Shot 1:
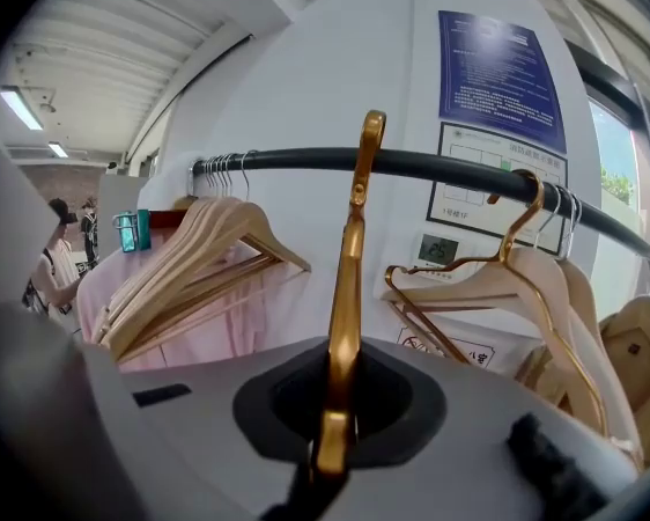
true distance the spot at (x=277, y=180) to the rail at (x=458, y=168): 48.2 cm
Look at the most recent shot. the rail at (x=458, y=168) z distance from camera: 11.9 cm
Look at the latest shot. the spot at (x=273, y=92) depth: 45.9 cm
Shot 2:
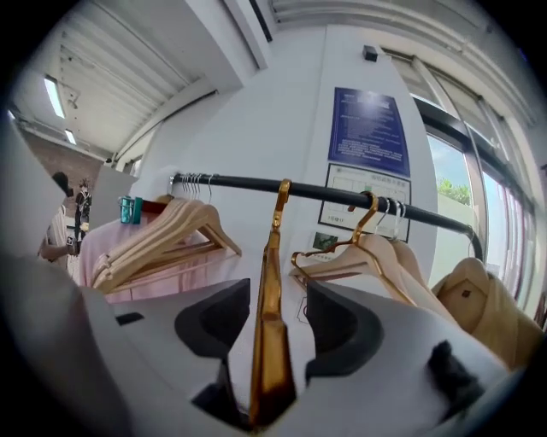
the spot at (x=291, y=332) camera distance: 39.4 cm
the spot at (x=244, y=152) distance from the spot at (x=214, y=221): 41.0 cm
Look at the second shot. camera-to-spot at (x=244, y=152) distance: 56.1 cm
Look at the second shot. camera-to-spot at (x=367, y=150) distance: 37.0 cm
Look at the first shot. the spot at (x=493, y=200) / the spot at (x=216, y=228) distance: 31.8 cm
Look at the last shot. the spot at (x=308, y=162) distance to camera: 43.6 cm
